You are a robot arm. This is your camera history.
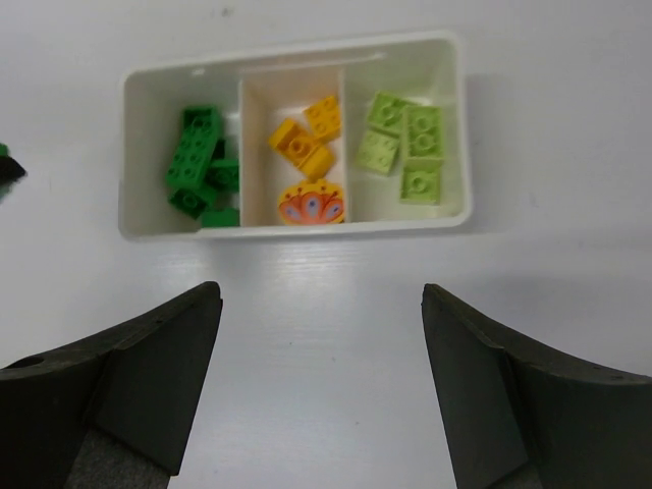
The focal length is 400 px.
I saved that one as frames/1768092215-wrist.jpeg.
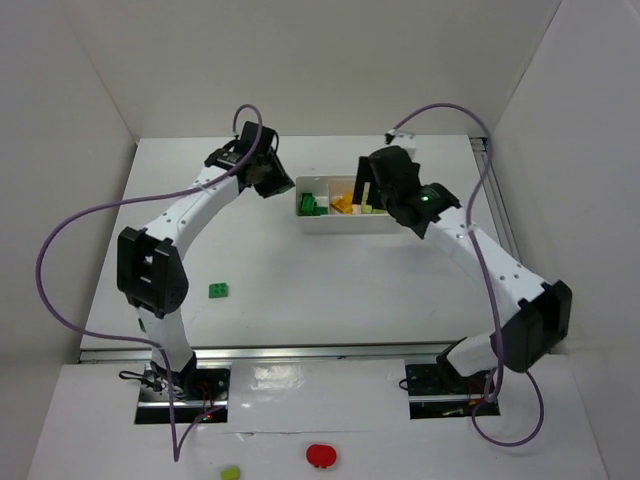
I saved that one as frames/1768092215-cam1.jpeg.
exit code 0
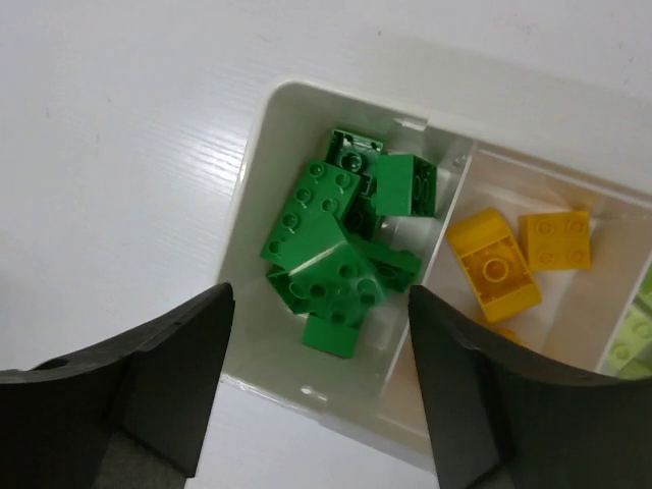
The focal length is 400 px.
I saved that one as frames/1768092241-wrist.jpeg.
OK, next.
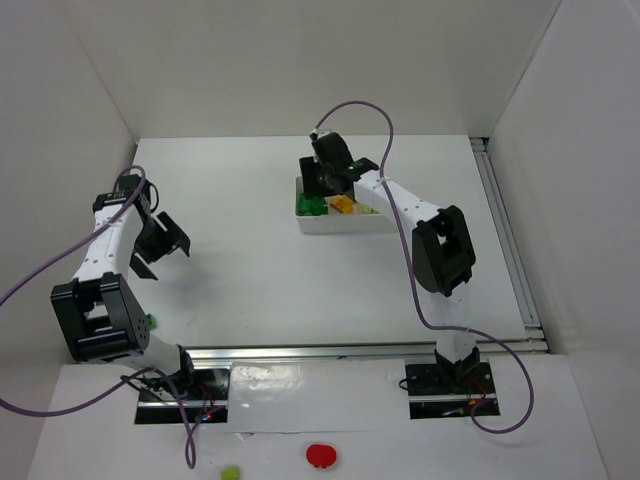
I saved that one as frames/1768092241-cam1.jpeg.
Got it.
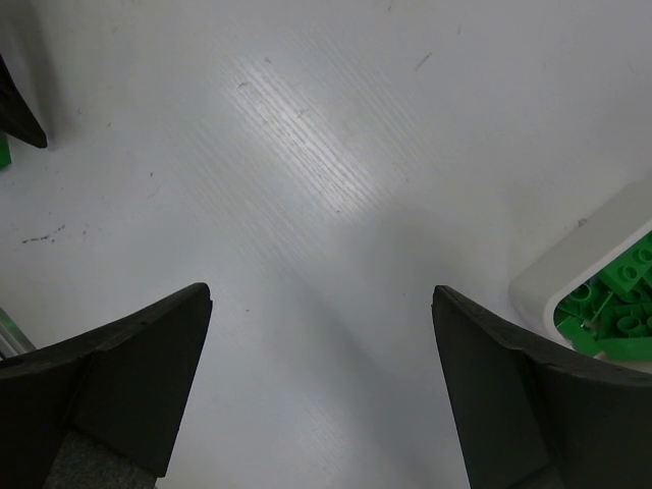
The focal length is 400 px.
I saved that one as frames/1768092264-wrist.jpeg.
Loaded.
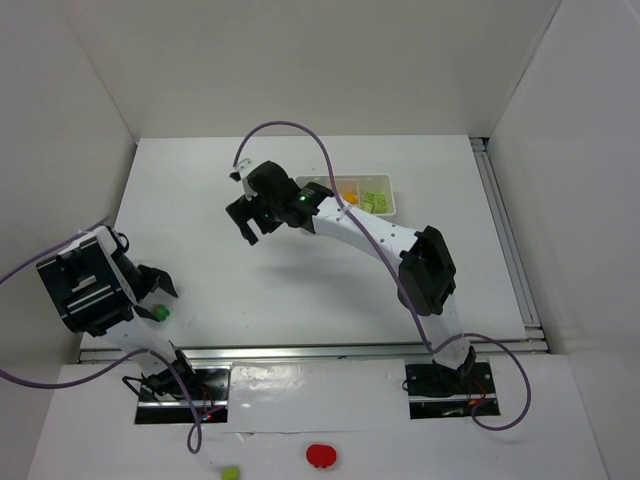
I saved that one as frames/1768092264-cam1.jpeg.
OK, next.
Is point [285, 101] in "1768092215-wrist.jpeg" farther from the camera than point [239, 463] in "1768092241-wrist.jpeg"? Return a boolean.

true

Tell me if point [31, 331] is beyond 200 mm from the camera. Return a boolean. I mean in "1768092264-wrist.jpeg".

true

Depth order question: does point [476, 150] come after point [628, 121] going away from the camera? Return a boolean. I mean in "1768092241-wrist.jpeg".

false

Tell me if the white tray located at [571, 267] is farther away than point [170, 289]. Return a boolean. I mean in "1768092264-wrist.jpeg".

false

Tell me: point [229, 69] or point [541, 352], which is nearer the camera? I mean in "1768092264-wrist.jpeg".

point [541, 352]

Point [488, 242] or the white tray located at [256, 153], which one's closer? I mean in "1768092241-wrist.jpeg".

the white tray located at [256, 153]

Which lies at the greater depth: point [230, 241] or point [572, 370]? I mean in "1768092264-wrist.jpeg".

point [230, 241]

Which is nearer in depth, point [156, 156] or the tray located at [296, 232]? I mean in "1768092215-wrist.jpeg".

the tray located at [296, 232]

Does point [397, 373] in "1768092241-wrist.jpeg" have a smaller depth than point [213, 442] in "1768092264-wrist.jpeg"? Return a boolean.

true

